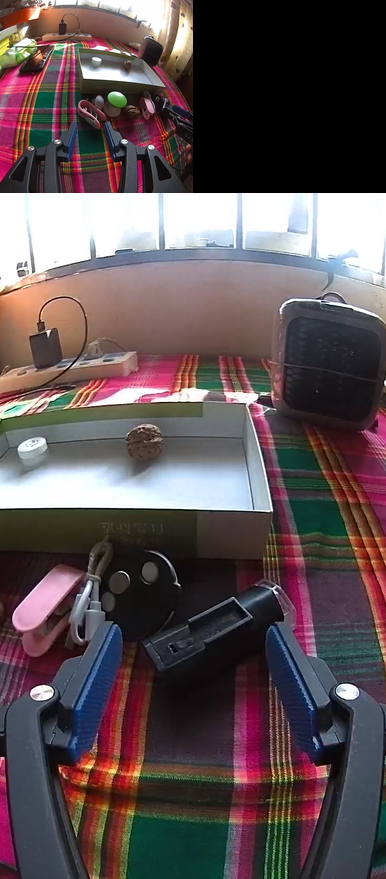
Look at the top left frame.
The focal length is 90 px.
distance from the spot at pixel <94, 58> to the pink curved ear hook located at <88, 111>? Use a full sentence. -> The vector from the spot at pixel <94, 58> to the pink curved ear hook located at <88, 111> has a length of 16.4 centimetres.
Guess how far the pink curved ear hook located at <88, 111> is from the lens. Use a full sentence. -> The camera sees the pink curved ear hook located at <88, 111> at a depth of 14.4 centimetres.
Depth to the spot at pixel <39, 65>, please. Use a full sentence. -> The spot at pixel <39, 65> lies at roughly 19.2 centimetres from the camera.
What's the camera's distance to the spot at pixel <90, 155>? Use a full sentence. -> The range from the camera to the spot at pixel <90, 155> is 10.8 centimetres.
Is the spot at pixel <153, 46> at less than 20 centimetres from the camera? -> no
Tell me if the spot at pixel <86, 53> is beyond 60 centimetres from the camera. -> no
